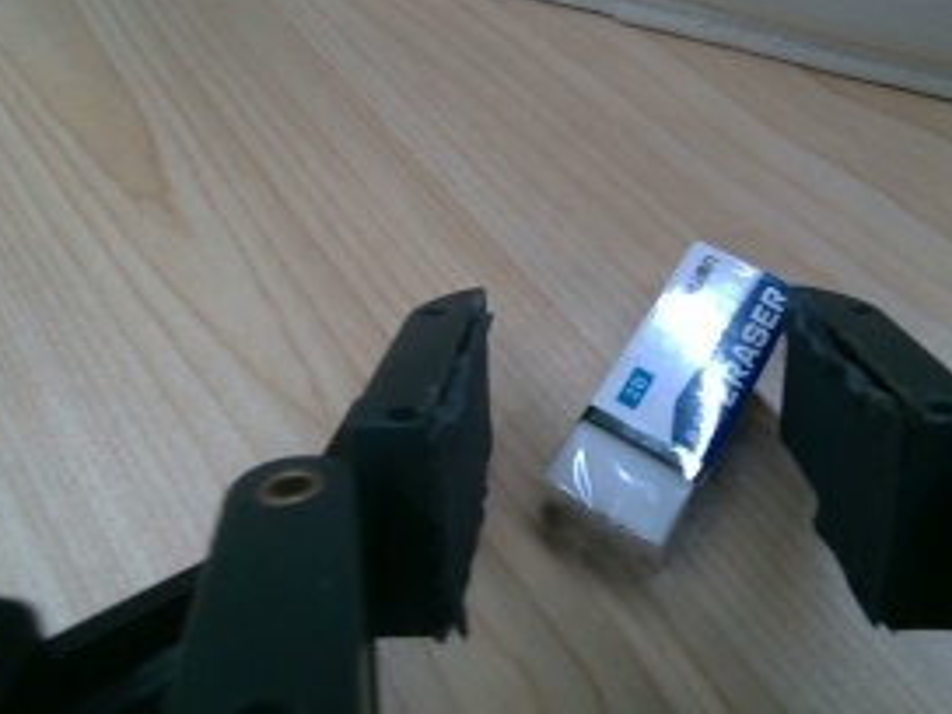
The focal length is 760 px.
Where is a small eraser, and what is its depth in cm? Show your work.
Location: (645, 442)
Edges: (617, 363), (730, 426)
Size in the image = √((730 − 617)² + (426 − 363)²) = 129 px
Actual size ≈ 1.7 cm
Distance = focal length × actual size ÷ size in the image = 760 × 1.7 ÷ 129 = 10.0 cm
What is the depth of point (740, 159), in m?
0.135
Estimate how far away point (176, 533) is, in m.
0.102
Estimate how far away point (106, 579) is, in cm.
9.9
